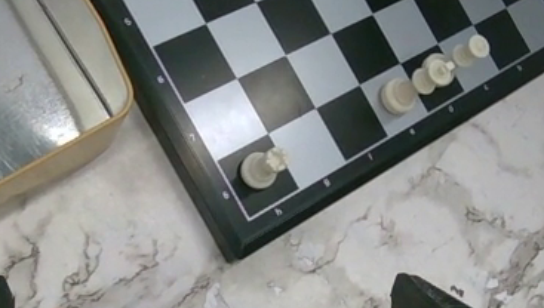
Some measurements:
How far is it from the surface at (199, 67) over to the surface at (159, 173)? Measure in cm.
About 6 cm.

please estimate depth for the surface at (159, 173)
Measure in cm.
31 cm from the camera.

Can you tell how far the surface at (372, 61) is from the camera? Measure in cm.
Roughly 36 cm.

Range to the surface at (337, 122)? Measure in cm.
I'd estimate 34 cm.

How far away from the viewer does the surface at (492, 253) sit? Measure in cm.
38 cm.

In this picture, how far from the camera is the surface at (199, 67)? Measure in cm.
32 cm or so.

Need depth of the surface at (283, 83) from the camera. Measure in cm.
Looks like 33 cm.

Say how far the surface at (377, 150) is from the surface at (283, 83). Measure in cm.
Around 6 cm, point to point.

